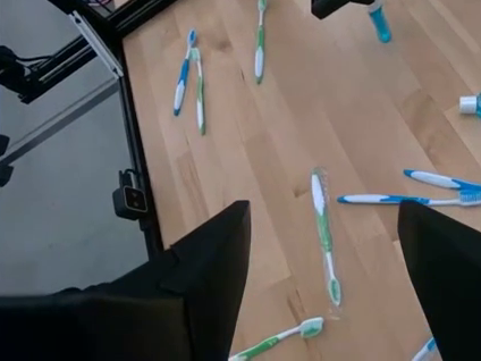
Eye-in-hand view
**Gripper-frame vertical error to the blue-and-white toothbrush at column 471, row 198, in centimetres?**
down: 15.1

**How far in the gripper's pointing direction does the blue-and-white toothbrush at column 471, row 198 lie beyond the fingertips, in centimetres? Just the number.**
30.1

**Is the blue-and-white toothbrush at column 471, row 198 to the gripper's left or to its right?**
right

